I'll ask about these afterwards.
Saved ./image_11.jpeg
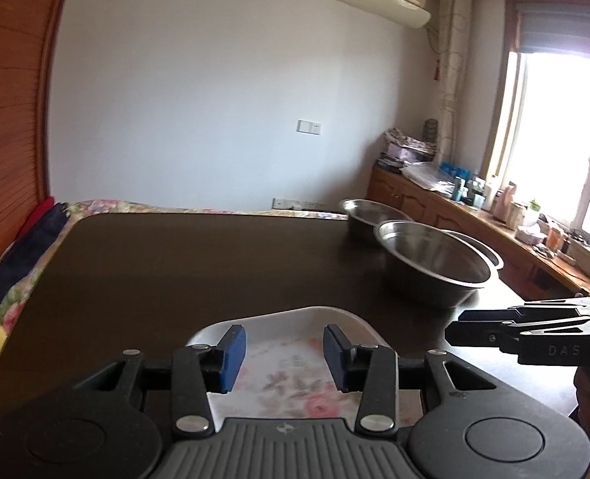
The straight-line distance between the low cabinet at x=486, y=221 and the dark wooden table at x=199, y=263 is 1.57 m.
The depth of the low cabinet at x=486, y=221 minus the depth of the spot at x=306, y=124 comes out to -0.71 m.
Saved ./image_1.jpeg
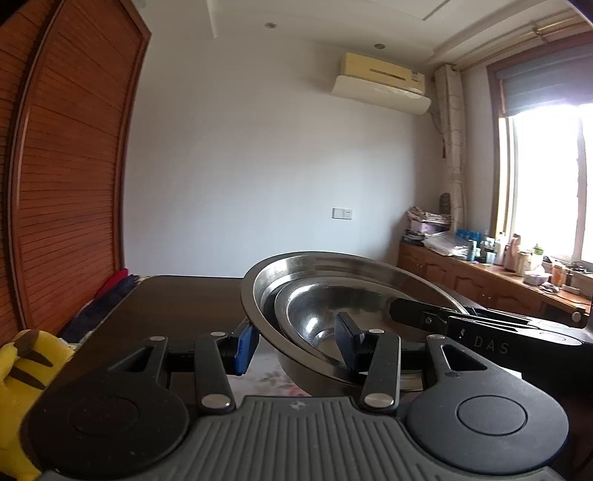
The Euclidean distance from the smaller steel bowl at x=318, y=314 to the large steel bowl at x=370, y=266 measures 0.07 m.
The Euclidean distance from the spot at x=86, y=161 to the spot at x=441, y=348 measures 1.18 m.
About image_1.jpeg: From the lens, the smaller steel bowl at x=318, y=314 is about 0.20 m away.
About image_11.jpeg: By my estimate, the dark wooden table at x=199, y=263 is 0.35 m from the camera.
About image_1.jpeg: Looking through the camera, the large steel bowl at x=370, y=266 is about 0.23 m away.
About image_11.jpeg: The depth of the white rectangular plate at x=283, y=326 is 0.24 m.
